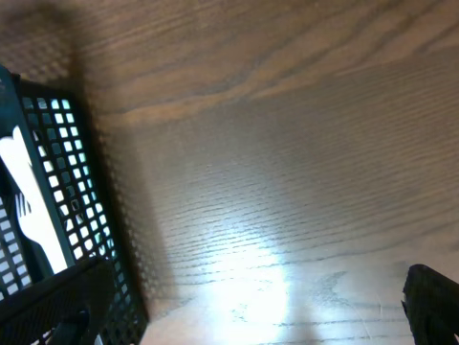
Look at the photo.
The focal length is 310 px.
### If we only count the gripper's forward direction, how far is the black container @ (1, 263) from the fingertips (cm)?
16.1 centimeters

### would 30 centimeters of forward travel leave the gripper short of the fork @ (36, 229)
Nope

### Relative to the TCP, is the black container @ (1, 263) off to the right?
Nope

### How far must the arm move sideways so the gripper is aligned with the fork @ (36, 229) (cm)?
Left 22.7 centimeters

